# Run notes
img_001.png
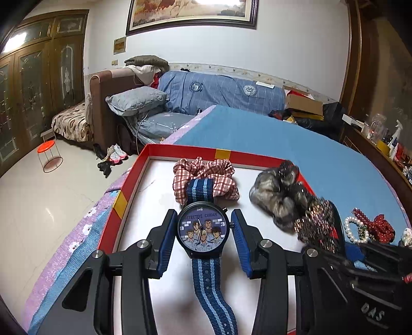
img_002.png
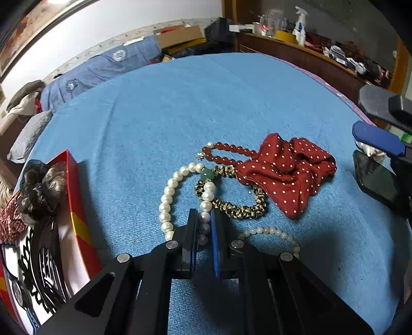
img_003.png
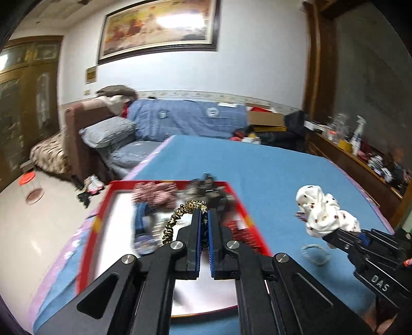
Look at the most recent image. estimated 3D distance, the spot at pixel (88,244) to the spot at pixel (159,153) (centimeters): 41.4
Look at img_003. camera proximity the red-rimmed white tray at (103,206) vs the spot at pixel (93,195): red-rimmed white tray at (103,206)
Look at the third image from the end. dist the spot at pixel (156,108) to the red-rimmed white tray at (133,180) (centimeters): 161.5
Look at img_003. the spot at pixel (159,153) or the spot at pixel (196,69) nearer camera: spot at pixel (159,153)
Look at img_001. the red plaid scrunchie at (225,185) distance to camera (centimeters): 18.6
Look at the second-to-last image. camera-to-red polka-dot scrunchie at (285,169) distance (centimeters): 11.4
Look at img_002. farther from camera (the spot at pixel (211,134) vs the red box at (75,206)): spot at pixel (211,134)
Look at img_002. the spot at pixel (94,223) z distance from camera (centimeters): 12.6
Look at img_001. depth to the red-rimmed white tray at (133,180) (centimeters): 19.1
